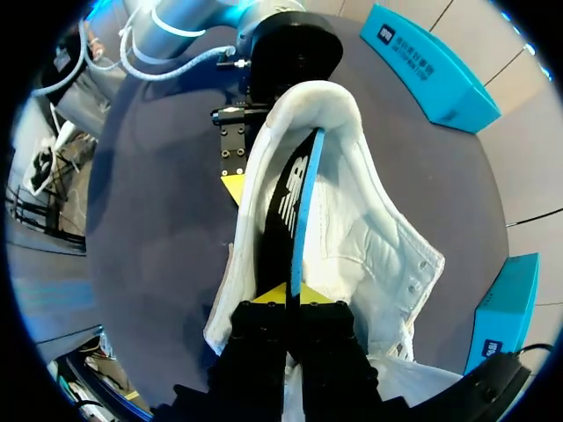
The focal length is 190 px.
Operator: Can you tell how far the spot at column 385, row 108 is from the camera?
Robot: The spot at column 385, row 108 is at a depth of 25.0 cm.
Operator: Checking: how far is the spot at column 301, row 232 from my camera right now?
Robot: From the lens, the spot at column 301, row 232 is about 10.1 cm away.
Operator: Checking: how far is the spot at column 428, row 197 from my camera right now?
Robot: From the viewpoint of this photo, the spot at column 428, row 197 is 22.6 cm away.
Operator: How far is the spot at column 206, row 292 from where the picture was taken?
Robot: The camera sees the spot at column 206, row 292 at a depth of 16.2 cm.
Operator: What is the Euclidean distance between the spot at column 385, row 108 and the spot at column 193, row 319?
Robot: Taking depth into account, the spot at column 385, row 108 and the spot at column 193, row 319 are 40.7 cm apart.
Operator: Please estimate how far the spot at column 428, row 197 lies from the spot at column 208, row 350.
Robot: The spot at column 208, row 350 lies at a distance from the spot at column 428, row 197 of about 35.4 cm.
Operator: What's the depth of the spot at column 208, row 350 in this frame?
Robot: Seen from the camera, the spot at column 208, row 350 lies at a depth of 14.7 cm.
